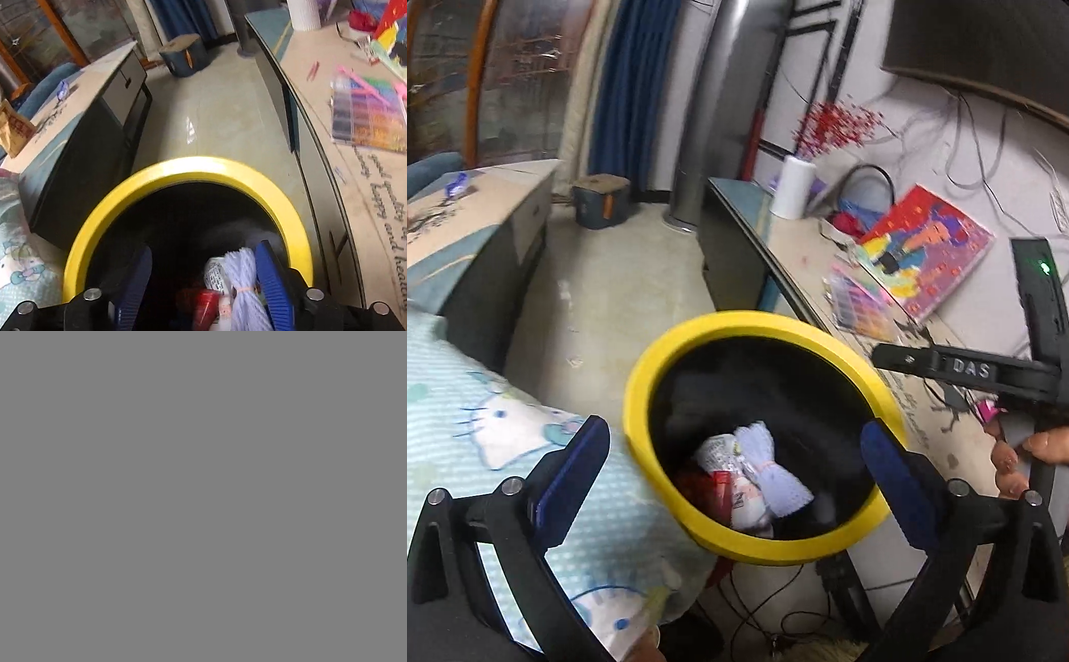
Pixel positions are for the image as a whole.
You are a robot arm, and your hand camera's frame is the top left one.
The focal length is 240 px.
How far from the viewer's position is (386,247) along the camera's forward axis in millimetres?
201

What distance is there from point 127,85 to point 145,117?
254 mm

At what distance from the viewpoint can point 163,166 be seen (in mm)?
287

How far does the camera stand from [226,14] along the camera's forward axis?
1.642 metres

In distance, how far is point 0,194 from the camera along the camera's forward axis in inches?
15.24

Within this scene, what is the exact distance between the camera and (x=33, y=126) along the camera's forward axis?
95.8 centimetres

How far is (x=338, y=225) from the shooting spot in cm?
29.4

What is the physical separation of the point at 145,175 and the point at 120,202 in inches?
1.87

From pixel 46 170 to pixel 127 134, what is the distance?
1.868 ft

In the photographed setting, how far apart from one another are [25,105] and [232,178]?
199.5cm

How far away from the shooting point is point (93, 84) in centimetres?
100.1

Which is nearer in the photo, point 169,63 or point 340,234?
point 340,234

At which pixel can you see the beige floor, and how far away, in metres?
[201, 117], 1.248 metres

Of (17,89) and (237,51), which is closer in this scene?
(237,51)

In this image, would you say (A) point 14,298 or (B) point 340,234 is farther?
(B) point 340,234

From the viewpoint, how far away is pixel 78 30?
6.124 feet

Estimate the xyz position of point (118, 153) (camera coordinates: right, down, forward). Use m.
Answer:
(-0.392, -0.063, 1.055)

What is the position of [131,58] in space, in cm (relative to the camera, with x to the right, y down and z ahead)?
(-43.4, -66.4, 130.8)
